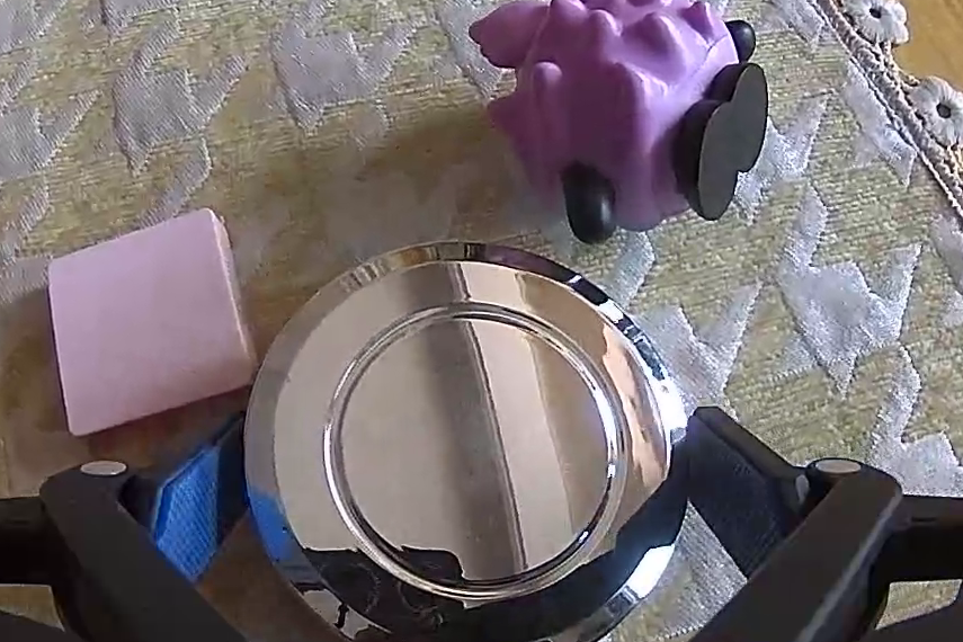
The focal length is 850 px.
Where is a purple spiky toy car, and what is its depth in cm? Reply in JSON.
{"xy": [623, 113], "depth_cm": 15.0}
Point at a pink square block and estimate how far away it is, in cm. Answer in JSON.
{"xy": [144, 321], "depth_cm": 16.7}
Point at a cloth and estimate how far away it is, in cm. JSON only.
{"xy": [876, 17], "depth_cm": 21.3}
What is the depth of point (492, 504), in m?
0.120
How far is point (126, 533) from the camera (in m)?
0.081
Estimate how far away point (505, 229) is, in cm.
18.6
